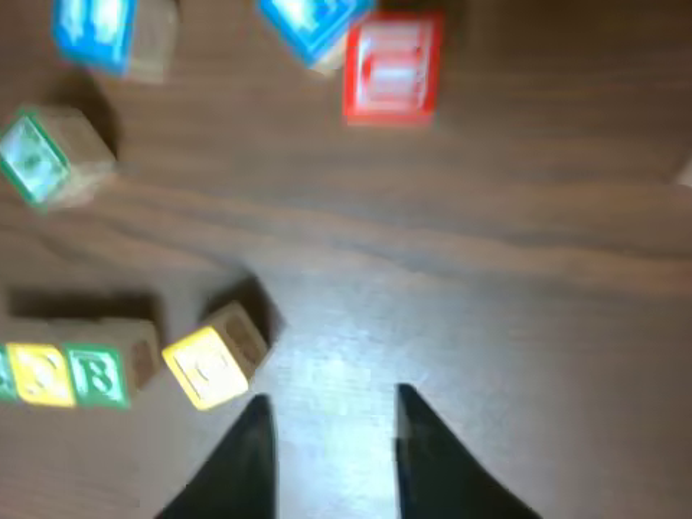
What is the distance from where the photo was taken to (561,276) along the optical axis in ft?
0.629

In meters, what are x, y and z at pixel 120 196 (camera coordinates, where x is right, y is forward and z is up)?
(-0.107, 0.216, 0.030)

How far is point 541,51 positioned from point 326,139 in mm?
85

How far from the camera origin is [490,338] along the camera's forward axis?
20.3cm

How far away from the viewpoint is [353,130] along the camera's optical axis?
0.190 meters

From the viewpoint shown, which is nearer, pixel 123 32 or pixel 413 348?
pixel 123 32

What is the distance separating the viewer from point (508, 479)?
0.219 meters

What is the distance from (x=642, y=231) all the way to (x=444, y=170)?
0.077 metres

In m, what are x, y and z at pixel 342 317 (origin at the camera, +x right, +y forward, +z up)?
(-0.002, 0.213, -0.026)

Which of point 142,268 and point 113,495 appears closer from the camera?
point 142,268

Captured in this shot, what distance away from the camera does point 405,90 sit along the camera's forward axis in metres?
0.155

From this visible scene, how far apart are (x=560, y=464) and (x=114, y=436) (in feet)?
0.753

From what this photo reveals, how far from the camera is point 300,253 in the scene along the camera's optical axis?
0.208m

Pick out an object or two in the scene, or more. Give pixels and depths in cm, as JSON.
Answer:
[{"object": "loose yellow cube", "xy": [212, 359], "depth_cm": 19.4}]

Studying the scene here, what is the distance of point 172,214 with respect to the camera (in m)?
0.214

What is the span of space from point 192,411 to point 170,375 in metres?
0.022

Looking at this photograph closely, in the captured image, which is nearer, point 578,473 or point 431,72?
point 431,72

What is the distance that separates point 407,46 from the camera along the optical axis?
15.1 centimetres
